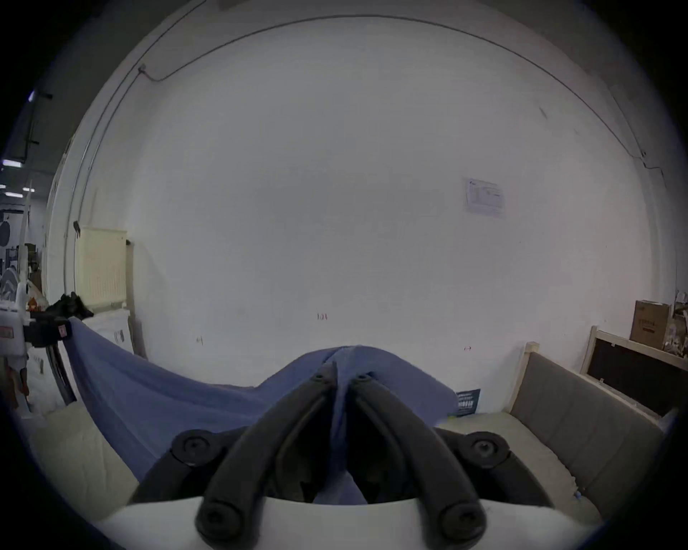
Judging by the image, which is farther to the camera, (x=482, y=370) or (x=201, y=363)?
(x=201, y=363)

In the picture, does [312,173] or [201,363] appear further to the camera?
[201,363]

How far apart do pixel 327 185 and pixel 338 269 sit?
336mm

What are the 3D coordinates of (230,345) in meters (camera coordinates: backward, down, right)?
(-0.802, 0.321, -0.517)

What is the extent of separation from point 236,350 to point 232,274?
344 millimetres

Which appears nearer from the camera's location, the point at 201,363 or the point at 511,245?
the point at 511,245

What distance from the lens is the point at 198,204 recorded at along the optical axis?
0.807 metres

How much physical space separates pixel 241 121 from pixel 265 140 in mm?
248

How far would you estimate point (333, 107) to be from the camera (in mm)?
730

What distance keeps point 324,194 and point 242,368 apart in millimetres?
842

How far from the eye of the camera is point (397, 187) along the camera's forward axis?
0.727 m

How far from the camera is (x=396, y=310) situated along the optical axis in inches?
29.10

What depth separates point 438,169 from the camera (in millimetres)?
708

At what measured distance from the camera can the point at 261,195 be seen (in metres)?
0.774

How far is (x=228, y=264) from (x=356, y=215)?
0.581m

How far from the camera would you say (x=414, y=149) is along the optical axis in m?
0.713

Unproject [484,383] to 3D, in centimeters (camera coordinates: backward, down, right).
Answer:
(-70.7, 49.8, 64.7)

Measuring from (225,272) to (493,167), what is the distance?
129.5 centimetres

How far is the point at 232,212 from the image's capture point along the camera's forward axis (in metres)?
0.788

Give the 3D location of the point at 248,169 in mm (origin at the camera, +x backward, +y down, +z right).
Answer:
(-777, -481, -433)

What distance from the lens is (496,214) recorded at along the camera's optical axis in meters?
0.690
